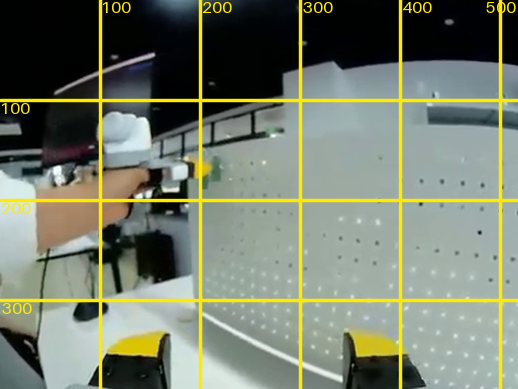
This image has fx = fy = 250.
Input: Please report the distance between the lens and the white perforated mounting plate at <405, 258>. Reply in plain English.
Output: The white perforated mounting plate at <405, 258> sits about 24.9 centimetres away.
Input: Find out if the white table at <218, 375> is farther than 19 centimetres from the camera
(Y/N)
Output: Y
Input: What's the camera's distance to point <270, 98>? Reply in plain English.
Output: Its depth is about 381.1 centimetres.
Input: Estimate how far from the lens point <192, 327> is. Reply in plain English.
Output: It's roughly 46.3 centimetres from the lens.
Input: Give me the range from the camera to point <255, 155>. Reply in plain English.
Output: It's 40.0 centimetres away.
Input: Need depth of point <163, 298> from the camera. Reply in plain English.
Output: Somewhere near 59.3 centimetres.
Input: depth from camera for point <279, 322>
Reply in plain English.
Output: Roughly 37.3 centimetres from the viewpoint.
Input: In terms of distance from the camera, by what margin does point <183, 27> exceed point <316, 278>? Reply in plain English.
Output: About 189.0 centimetres further away.
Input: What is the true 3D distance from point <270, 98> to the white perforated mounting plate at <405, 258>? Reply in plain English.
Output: It comes to 391.2 centimetres.
